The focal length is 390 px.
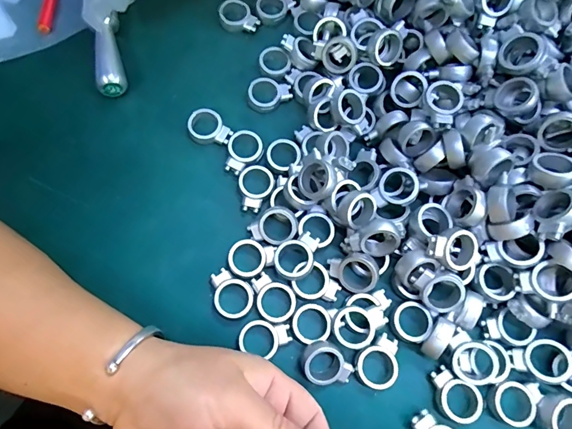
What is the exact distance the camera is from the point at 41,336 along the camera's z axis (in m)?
0.20

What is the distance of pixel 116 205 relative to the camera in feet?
0.91

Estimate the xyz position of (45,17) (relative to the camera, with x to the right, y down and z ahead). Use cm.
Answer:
(-19.5, -16.0, 30.7)

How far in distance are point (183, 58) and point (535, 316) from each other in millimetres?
316

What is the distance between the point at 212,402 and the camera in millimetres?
186

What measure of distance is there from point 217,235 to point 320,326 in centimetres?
9.5

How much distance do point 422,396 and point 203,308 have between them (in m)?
0.15

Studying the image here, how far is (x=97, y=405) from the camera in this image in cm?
20.0

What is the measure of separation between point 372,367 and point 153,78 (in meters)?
0.27

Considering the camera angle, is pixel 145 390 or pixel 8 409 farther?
pixel 8 409

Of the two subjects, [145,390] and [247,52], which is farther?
[247,52]

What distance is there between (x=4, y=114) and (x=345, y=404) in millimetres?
324

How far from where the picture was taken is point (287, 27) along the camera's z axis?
33.3 cm

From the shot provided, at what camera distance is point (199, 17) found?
32.6 cm

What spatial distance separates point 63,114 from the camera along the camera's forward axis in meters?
0.29

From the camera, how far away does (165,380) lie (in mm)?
192

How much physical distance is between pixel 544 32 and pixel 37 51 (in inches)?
15.21

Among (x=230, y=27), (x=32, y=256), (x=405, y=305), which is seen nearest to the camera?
(x=32, y=256)

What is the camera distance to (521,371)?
0.851ft

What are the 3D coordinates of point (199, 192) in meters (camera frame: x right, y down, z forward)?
(-0.065, -0.017, 0.286)

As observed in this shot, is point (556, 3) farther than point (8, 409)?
No

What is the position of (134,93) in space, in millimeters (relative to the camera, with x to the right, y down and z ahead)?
(-119, -95, 301)

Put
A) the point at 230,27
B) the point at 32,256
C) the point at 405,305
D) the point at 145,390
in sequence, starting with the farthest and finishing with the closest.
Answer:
the point at 230,27 > the point at 405,305 > the point at 32,256 > the point at 145,390
